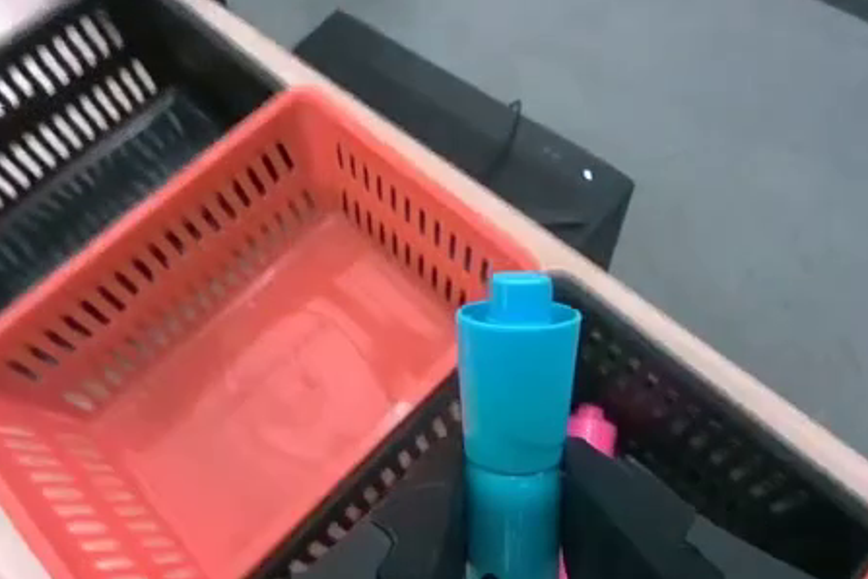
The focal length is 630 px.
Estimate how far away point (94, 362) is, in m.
0.22
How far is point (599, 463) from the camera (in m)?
0.09
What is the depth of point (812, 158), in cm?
123.7
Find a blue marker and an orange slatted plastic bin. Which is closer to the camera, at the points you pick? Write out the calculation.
Blue marker: at (517, 329), depth: about 8.4 cm
Orange slatted plastic bin: at (164, 405), depth: about 23.3 cm
Depths: 8.4 < 23.3
Closer: blue marker
